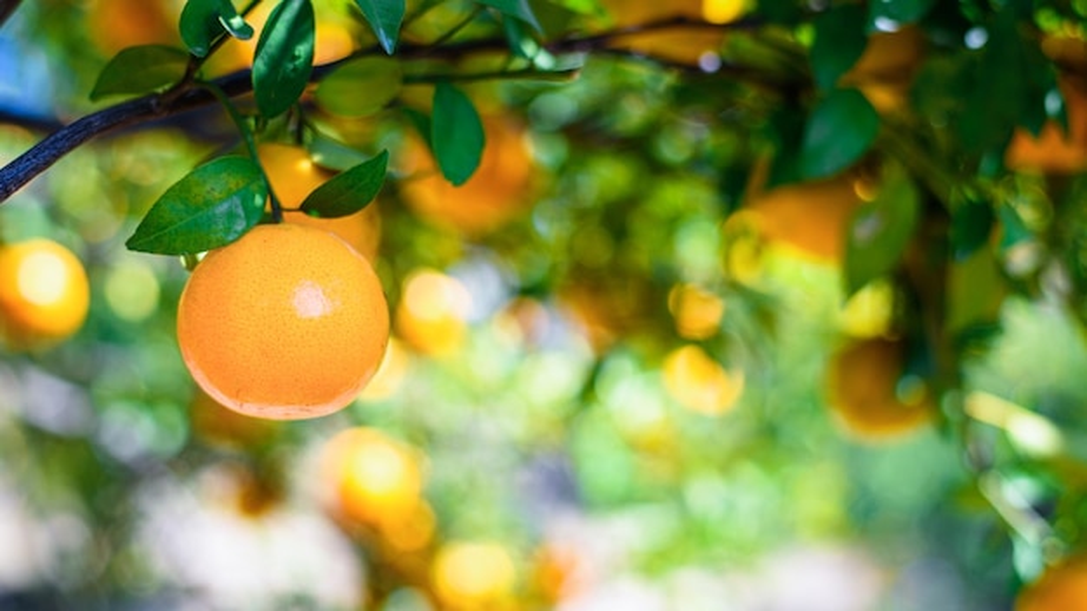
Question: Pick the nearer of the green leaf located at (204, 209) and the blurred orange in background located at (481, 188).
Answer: the green leaf

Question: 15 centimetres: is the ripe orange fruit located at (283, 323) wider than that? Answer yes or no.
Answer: no

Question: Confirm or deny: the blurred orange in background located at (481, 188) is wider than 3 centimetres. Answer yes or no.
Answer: yes

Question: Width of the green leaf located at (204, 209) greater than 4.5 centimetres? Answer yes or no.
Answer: no

